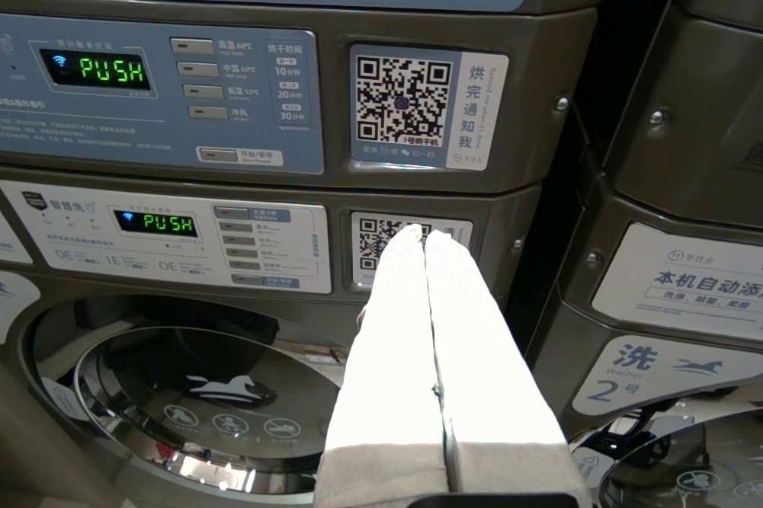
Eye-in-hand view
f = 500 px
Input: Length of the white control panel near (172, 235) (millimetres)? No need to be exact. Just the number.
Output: 285
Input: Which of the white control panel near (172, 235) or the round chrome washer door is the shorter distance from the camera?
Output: white control panel
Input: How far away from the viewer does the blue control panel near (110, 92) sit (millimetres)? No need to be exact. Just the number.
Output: 348
